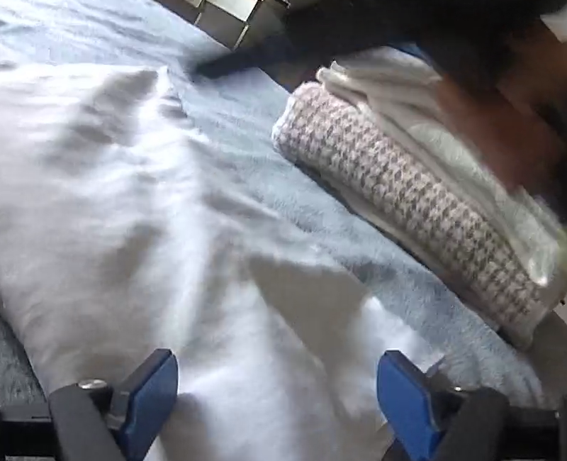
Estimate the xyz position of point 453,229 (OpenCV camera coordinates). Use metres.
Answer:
(0.147, -0.001, 0.444)

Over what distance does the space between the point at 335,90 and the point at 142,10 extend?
26.42 inches

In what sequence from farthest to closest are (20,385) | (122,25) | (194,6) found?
(194,6) → (122,25) → (20,385)

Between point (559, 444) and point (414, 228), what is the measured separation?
401 millimetres

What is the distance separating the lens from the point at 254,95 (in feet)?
2.568

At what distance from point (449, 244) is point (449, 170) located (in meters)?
0.067

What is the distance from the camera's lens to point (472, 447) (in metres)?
0.076

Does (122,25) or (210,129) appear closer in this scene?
(210,129)

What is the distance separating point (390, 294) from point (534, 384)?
0.164m

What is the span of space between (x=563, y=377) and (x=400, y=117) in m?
0.307

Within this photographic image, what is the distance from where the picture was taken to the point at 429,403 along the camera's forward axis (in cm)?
10.4

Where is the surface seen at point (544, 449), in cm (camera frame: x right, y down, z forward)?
(4.8, 4.0, 8.3)

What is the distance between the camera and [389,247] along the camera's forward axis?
1.475ft

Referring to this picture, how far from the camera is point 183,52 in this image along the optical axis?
0.797m

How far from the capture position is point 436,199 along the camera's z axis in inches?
17.88

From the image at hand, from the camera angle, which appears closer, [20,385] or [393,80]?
[20,385]

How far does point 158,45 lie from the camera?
763 millimetres

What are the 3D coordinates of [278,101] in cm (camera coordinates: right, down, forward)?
(-0.8, -21.1, 85.0)

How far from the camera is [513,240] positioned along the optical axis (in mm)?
418

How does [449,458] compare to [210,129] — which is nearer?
[449,458]

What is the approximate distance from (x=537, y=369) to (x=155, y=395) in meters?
0.412

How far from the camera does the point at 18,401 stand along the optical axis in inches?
5.62

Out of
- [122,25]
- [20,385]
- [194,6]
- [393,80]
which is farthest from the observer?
[194,6]
